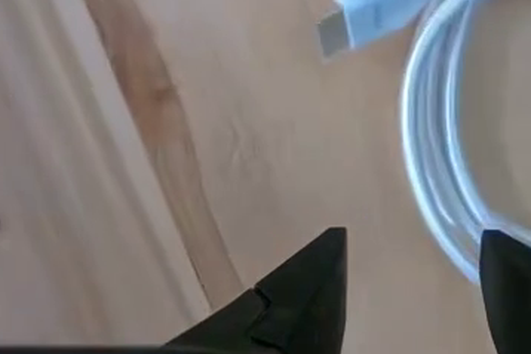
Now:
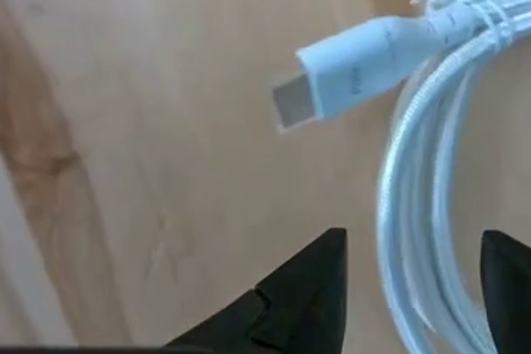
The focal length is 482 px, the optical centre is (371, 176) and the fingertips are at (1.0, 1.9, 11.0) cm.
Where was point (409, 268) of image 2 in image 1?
[432, 178]
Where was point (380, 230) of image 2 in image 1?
[406, 145]
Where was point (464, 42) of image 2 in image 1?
out of view
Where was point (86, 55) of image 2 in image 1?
[177, 8]
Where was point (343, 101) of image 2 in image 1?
[369, 34]
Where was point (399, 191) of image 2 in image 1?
[417, 112]
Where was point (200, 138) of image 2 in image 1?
[261, 71]
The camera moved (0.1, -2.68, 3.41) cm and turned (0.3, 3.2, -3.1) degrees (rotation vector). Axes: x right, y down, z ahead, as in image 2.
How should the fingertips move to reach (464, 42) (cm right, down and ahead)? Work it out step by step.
Match in image 1: out of view, so can't triangulate
Depth by eye: about 12.9 cm
Right of the camera = (x - centre x) * depth / focal length = (464 - 371) * 12.9 / 482 = 2.5 cm
Down from the camera = (y - centre y) * depth / focal length = (42 - 176) * 12.9 / 482 = -3.6 cm
Offset = (right, down, depth) - fingertips = (2.5, -3.6, 12.9) - (1.0, 1.9, 11.0) = (1.5, -5.5, 1.9) cm
Would the fingertips close on that exact spot? no
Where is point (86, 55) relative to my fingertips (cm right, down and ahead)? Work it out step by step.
Match in image 1: (177, 8)
Lens distortion: small
Corrected for the turn = (177, 8) rotated by (-0.3, -3.2, 3.1) degrees = (155, -4)
Disparity in x = 155 - 86 = 69 px
Pixels from centre = 155 - 371 = -216 px
Depth = (focal length * move right - pixels from centre * move ahead) / disparity = (482 * 0.1 - (-216) * 3.41) / 69 = (48.2 - (-736.56)) / 69 = 784.76 / 69 = 11.4 cm
Right of the camera = (x - centre x) * depth / focal length = (86 - 371) * 11.4 / 482 = -6.7 cm
Down from the camera = (y - centre y) * depth / focal length = (55 - 176) * 11.4 / 482 = -2.9 cm
Offset = (right, down, depth) - fingertips = (-6.7, -2.9, 11.4) - (1.0, 1.9, 11.0) = (-7.7, -4.8, 0.4) cm
Would the fingertips close on that exact spot? no
